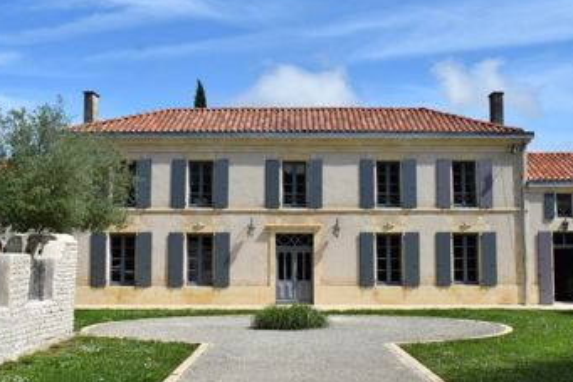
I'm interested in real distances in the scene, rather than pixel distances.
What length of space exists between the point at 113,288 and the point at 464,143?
10708 mm

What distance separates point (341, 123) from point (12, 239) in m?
13.4

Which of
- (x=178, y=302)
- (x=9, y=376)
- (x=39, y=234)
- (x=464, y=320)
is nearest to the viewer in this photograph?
(x=9, y=376)

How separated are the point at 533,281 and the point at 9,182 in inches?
591

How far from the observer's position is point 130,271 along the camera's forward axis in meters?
27.1

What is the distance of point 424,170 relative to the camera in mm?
27247

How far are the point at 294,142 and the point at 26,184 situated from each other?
30.7 ft

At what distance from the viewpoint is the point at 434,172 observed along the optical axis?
2724 centimetres

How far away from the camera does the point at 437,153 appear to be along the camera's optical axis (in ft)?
89.5

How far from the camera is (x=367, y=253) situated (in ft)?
88.2

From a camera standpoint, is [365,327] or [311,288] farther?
[311,288]

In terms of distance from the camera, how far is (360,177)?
27.2 metres

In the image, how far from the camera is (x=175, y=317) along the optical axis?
21.9m

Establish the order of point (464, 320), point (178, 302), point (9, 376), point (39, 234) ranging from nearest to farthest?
point (9, 376) < point (39, 234) < point (464, 320) < point (178, 302)

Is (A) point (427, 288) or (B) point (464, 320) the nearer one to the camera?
(B) point (464, 320)

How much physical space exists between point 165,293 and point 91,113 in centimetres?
650

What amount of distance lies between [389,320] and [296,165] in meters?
7.83

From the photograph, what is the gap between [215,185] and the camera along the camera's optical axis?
27112 mm

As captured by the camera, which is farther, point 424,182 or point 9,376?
point 424,182

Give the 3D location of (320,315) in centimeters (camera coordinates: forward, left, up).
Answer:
(1881, -66, -242)

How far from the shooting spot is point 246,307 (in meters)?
26.5

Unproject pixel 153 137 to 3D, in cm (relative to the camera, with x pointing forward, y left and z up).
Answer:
(2693, 373, 152)

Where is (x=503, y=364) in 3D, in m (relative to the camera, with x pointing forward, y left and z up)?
(12.45, -2.80, -2.23)
